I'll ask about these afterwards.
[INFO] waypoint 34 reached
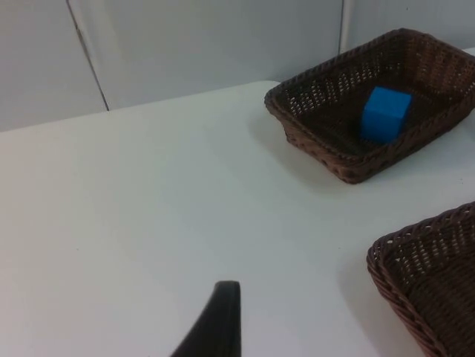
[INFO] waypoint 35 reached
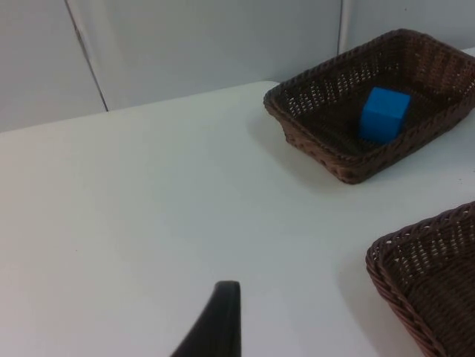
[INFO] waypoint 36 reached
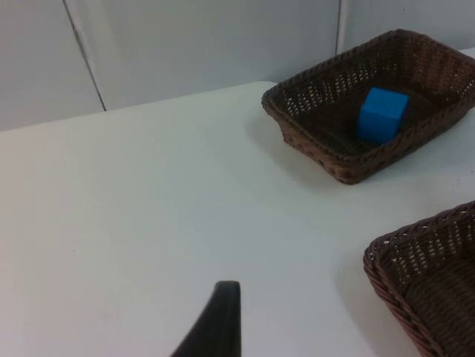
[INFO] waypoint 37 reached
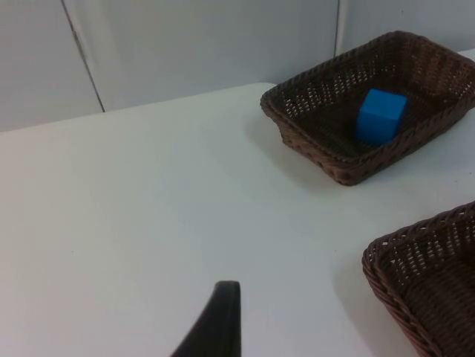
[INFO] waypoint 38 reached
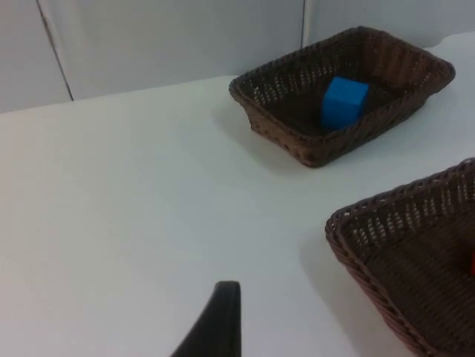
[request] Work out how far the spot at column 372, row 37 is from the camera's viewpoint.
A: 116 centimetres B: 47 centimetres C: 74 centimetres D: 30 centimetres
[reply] C
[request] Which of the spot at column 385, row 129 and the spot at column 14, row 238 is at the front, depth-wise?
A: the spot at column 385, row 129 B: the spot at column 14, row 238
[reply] B
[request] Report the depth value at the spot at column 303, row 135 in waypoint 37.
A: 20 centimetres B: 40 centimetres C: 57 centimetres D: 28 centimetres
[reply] C
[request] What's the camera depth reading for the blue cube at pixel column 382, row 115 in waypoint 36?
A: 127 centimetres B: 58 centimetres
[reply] B
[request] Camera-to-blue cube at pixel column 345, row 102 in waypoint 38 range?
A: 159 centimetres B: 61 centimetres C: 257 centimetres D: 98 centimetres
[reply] B
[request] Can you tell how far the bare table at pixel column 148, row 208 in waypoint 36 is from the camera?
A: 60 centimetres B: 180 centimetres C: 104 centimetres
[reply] A
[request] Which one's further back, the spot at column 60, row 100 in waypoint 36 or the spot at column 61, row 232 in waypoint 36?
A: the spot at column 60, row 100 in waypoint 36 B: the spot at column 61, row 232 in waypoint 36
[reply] A
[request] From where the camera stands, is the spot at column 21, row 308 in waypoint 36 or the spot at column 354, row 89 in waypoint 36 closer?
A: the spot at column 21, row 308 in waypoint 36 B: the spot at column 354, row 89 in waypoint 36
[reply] A
